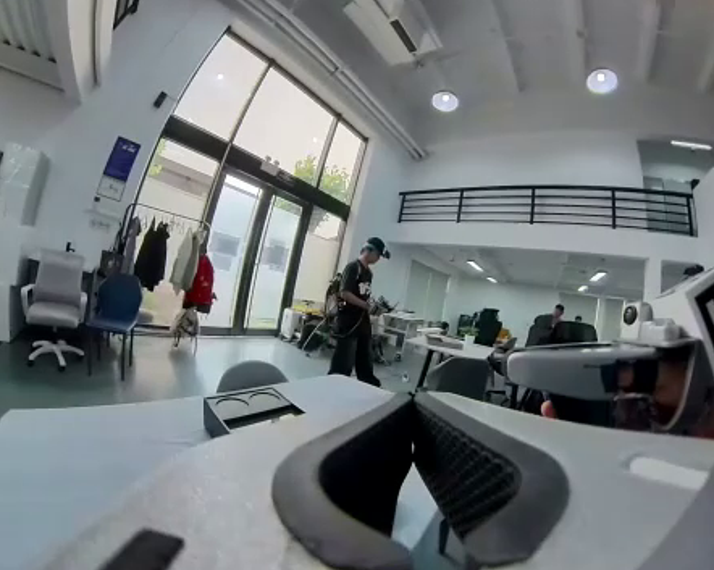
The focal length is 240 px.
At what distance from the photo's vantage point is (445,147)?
544.3 cm

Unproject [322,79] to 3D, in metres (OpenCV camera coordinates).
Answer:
(-0.824, -3.801, 3.797)

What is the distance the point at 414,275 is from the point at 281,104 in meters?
5.00

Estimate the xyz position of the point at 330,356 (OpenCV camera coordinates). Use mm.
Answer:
(-470, 1203, 4137)

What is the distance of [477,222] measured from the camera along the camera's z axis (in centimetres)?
459.9

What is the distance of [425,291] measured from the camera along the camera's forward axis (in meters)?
6.73

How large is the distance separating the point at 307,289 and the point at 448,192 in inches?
151.21

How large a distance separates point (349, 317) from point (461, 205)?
404.5 centimetres

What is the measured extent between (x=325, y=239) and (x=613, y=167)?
6.13 m

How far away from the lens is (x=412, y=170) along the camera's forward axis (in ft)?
19.75

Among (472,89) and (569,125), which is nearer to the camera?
(569,125)

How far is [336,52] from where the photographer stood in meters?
3.58

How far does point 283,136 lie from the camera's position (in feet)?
12.87

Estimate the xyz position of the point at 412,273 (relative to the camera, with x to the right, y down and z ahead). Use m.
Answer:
(1.505, -0.308, 6.508)

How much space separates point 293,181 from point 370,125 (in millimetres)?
2316

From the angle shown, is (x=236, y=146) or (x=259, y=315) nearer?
(x=236, y=146)

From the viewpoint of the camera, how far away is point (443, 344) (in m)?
2.09

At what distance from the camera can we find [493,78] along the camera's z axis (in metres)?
3.67

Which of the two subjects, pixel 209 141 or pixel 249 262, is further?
pixel 249 262

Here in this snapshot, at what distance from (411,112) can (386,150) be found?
4.967 feet

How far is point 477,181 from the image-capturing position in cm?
476.6
